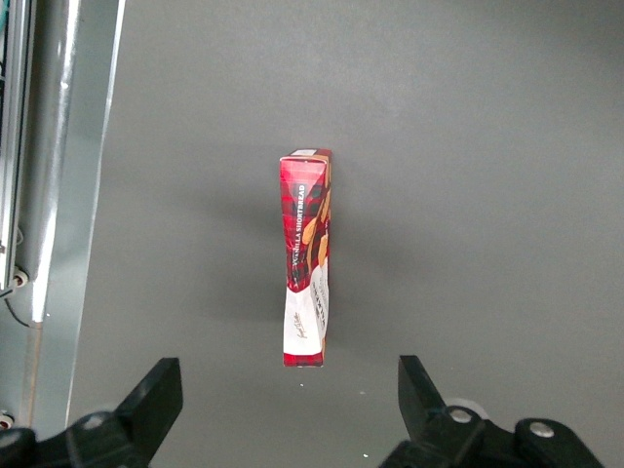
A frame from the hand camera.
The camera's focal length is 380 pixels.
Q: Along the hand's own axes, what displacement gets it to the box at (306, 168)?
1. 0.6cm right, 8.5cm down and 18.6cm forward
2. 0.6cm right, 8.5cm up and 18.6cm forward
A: 2. 0.6cm right, 8.5cm up and 18.6cm forward
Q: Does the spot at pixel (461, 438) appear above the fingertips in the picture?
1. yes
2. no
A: 2. no
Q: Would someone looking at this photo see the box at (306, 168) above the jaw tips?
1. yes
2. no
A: 1. yes
